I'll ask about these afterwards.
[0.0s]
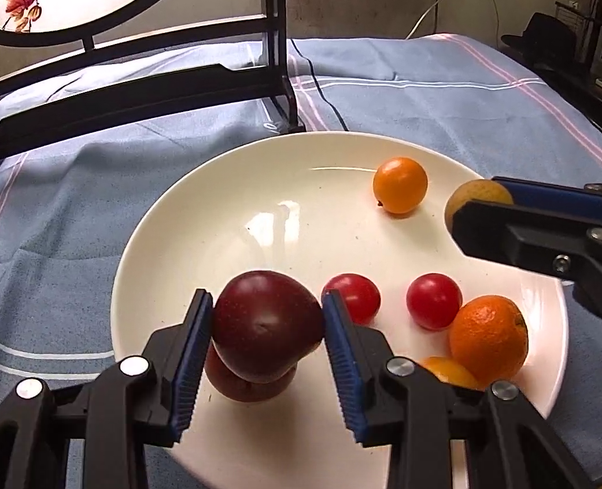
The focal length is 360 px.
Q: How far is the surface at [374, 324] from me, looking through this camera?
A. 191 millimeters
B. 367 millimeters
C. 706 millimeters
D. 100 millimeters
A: A
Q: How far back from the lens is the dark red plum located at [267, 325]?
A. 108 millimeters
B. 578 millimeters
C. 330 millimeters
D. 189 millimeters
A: A
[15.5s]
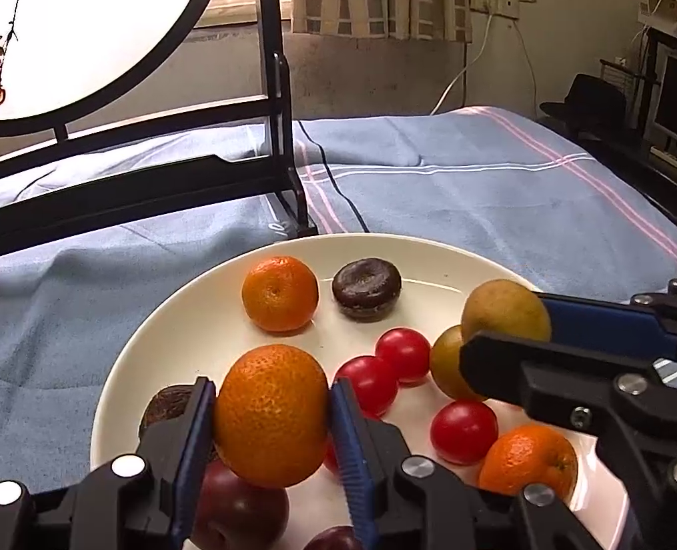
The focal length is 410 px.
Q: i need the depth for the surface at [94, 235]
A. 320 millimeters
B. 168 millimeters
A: A
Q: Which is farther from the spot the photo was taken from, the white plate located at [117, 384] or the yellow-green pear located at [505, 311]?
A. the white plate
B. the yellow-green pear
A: A
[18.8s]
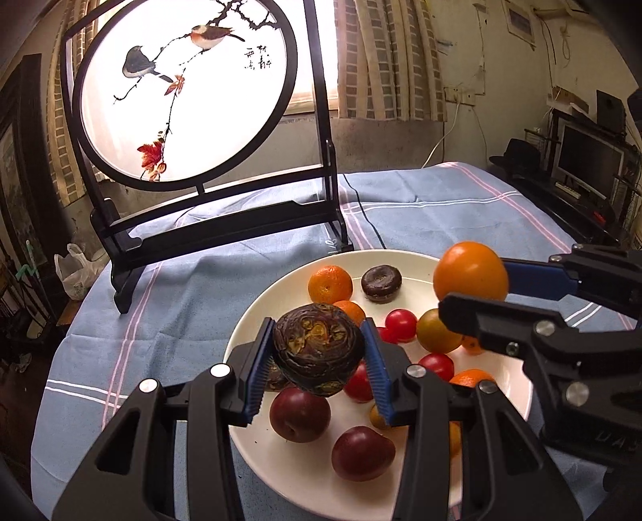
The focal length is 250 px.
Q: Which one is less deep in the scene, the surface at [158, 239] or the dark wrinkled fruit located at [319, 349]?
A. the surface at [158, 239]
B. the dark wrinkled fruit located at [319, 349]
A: B
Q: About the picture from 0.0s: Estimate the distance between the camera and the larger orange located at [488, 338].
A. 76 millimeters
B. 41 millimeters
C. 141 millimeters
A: C
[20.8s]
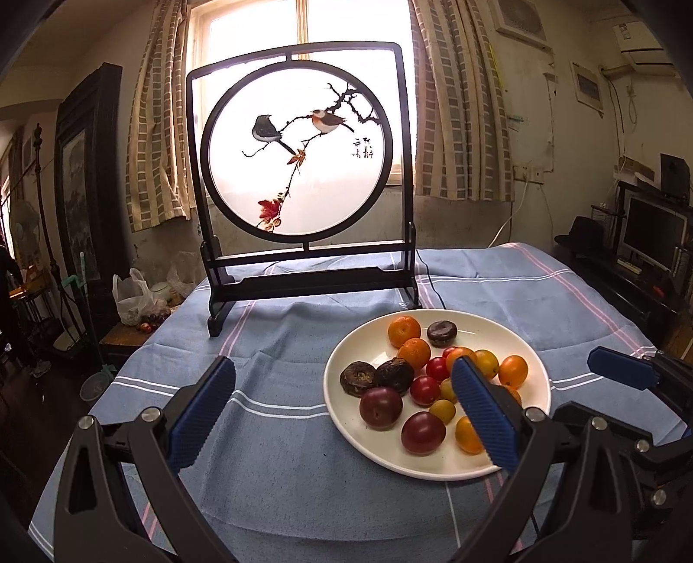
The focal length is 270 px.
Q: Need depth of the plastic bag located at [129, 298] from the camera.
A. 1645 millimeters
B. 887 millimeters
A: B
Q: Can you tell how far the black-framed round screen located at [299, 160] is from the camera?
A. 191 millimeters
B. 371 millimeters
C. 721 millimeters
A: B
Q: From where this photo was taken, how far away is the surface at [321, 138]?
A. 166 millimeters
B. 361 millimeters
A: B
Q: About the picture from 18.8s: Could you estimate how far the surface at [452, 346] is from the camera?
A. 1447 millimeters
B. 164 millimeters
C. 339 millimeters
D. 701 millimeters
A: B
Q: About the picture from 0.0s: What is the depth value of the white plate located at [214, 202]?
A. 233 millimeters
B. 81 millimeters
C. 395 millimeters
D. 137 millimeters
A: A
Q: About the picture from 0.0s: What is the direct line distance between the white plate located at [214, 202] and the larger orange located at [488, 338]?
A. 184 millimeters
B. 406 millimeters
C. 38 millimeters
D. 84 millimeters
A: A
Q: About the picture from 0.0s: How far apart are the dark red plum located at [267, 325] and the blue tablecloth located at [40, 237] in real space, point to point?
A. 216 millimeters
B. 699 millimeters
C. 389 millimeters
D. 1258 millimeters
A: A
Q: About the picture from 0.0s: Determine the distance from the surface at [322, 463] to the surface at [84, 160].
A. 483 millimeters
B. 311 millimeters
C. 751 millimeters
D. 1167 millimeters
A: B
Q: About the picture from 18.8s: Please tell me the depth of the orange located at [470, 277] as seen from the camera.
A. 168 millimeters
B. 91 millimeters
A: B
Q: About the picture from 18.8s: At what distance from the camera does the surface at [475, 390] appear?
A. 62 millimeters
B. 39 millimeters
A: A
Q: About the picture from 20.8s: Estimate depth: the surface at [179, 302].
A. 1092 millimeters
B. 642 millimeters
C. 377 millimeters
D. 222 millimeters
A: A
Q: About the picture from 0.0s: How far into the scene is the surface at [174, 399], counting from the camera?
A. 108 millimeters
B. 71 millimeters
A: B
